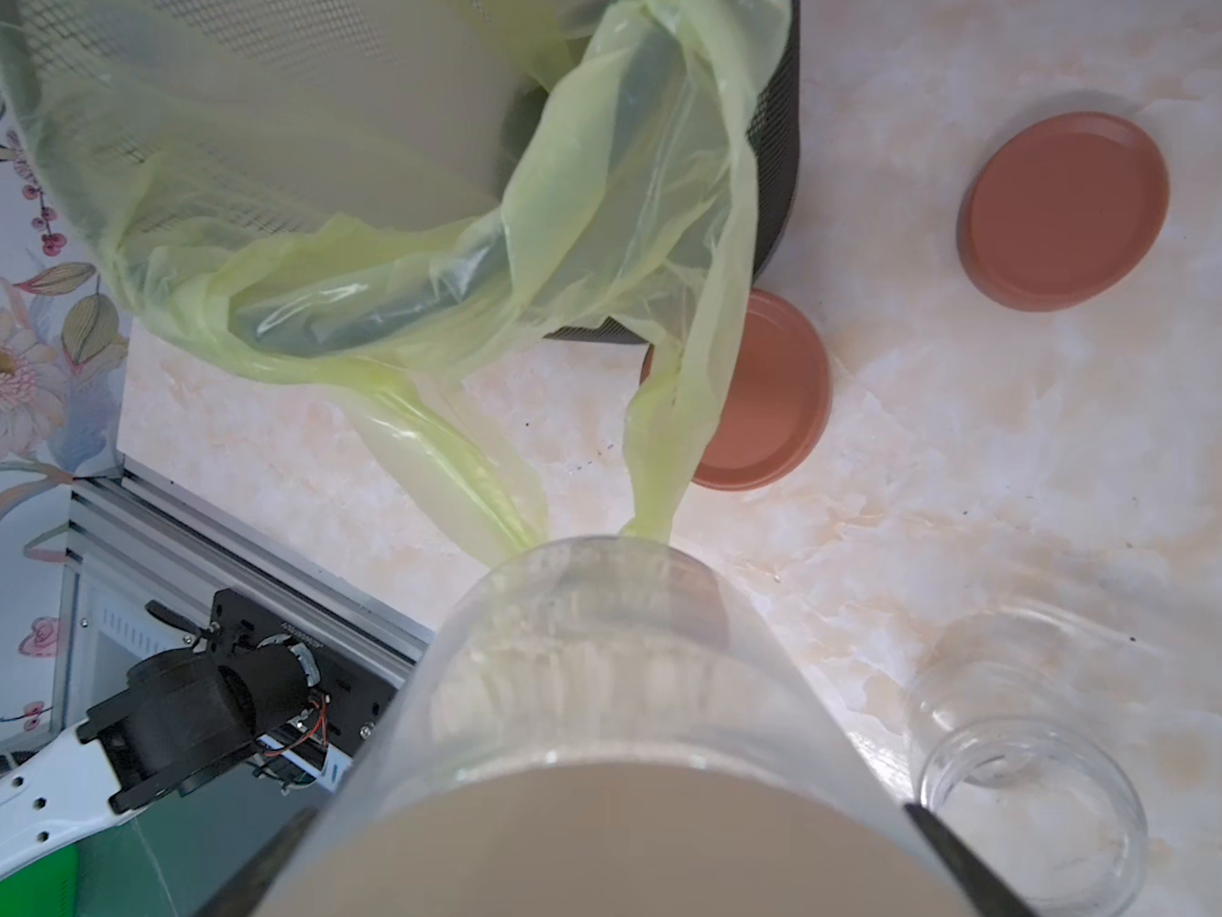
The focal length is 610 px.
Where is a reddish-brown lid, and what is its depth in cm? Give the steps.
Location: (1065, 206)
Edges: (1000, 148), (1125, 273)
Size in the image = sqrt((1125 - 1000)**2 + (273 - 148)**2) = 177 px
Actual size ~ 8.1 cm
Depth = focal length * actual size / size in the image = 610 * 8.1 / 177 = 27.9 cm
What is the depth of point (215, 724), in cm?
41.8
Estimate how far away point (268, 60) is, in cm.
23.3
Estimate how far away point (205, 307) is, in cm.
15.2
